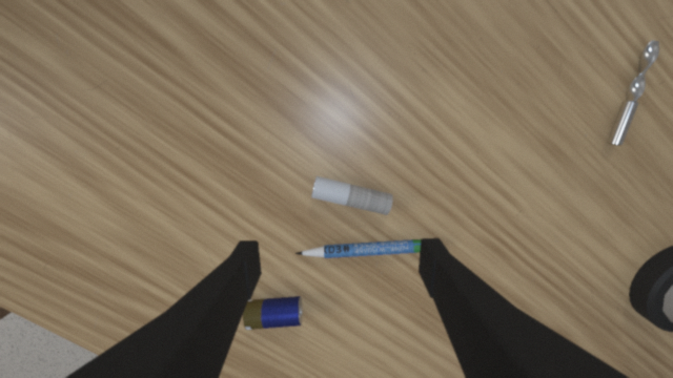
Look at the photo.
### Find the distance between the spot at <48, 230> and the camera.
261 millimeters

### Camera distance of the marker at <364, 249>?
258 millimeters

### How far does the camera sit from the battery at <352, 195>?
236 millimeters

